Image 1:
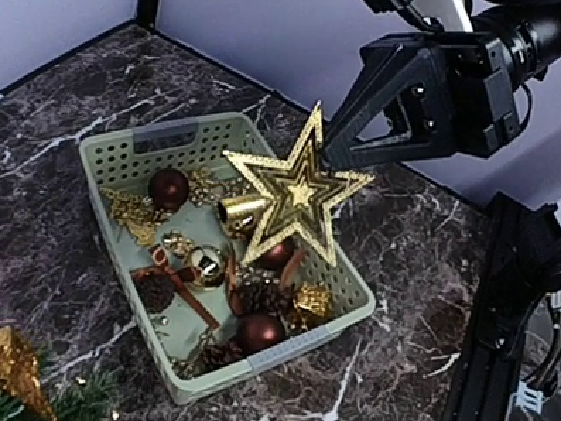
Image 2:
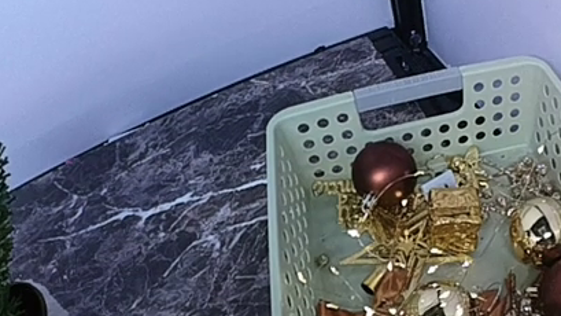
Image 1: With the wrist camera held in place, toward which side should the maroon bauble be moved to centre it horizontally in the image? right
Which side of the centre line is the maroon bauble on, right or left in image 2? right
